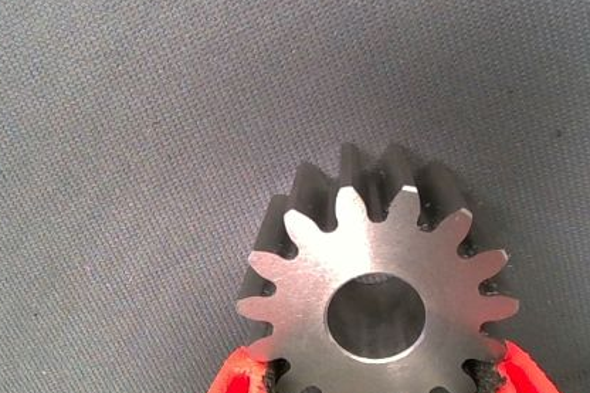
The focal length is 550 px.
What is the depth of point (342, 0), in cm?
8.9
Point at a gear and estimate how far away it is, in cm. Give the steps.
Position in the image: (390, 324)
Edge pixels: (257, 241), (486, 333)
Apparent size = sqrt((486 - 257)^2 + (333 - 241)^2) = 247 px
Actual size ≈ 3.7 cm
Depth = focal length * actual size / apparent size = 550 * 3.7 / 247 = 8.2 cm
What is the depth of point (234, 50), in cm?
9.2
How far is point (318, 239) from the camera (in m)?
0.075
